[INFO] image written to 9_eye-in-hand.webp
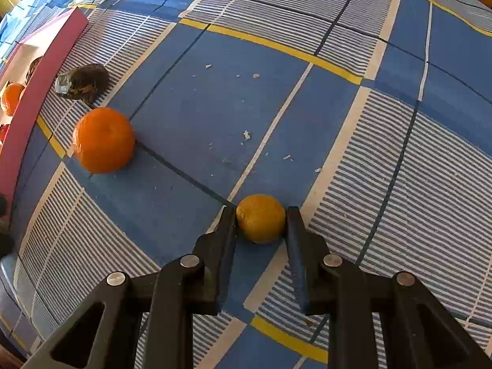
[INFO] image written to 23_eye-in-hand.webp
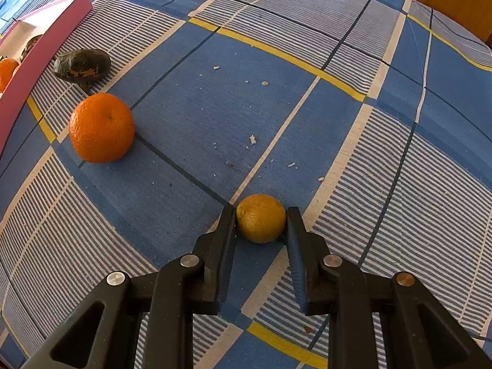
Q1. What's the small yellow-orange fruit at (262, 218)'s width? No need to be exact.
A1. 2 centimetres.

